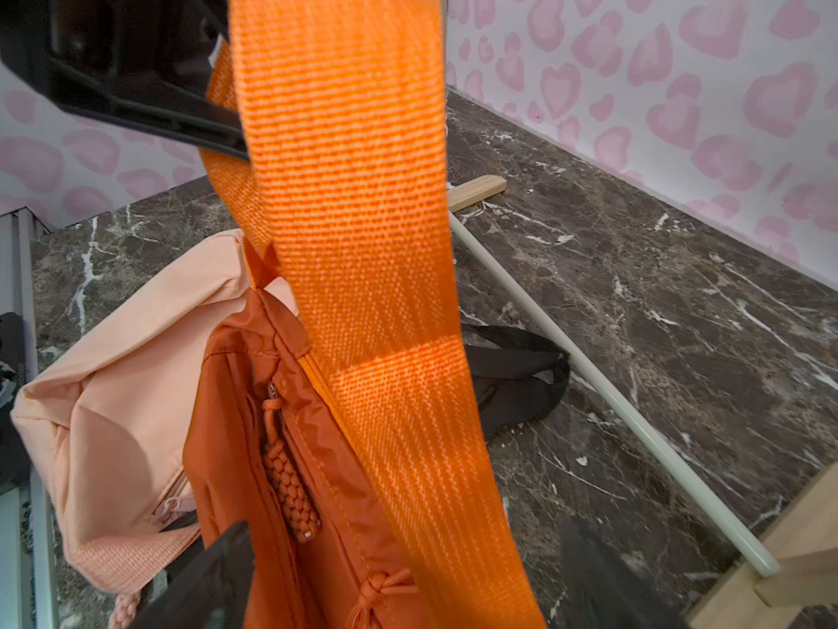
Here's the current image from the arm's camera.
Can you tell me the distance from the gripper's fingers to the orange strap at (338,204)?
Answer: Close to 75 millimeters.
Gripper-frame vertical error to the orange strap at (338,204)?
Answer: Go 73 millimeters up.
